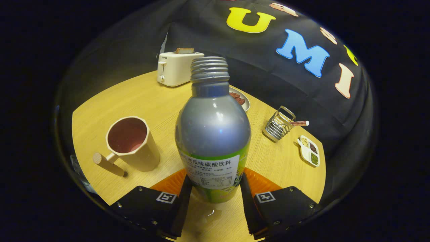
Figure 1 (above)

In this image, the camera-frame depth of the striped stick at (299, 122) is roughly 23cm.
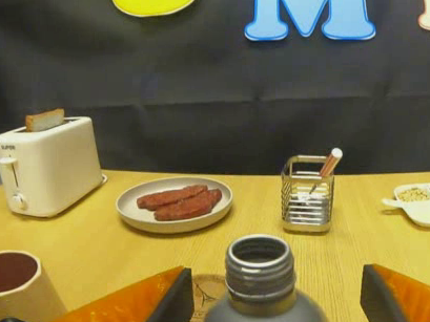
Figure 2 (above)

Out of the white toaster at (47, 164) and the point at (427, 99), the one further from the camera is the point at (427, 99).
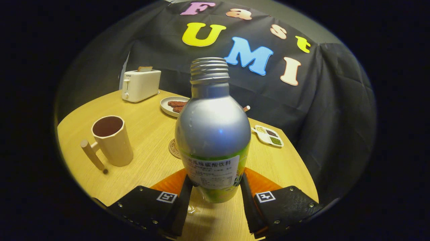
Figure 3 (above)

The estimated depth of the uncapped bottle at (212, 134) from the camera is 7cm.
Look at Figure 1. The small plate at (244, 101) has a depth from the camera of 43cm.
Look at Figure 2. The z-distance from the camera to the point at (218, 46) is 79cm.
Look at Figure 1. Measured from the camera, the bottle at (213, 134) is 7cm away.
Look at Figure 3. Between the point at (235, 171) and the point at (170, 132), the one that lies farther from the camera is the point at (170, 132).
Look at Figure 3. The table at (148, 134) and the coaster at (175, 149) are 11cm apart.
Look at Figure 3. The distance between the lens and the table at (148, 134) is 29cm.
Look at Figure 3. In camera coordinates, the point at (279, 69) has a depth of 59cm.
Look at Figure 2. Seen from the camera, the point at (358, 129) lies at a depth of 74cm.
